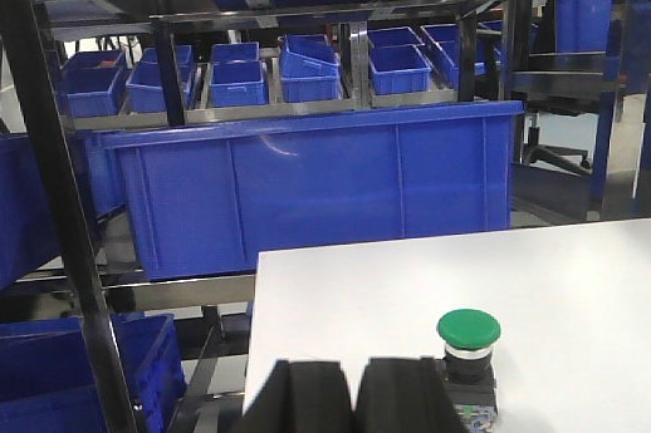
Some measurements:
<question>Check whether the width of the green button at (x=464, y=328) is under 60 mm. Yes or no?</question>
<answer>Yes.</answer>
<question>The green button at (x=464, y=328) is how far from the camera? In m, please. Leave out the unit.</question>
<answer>0.366</answer>
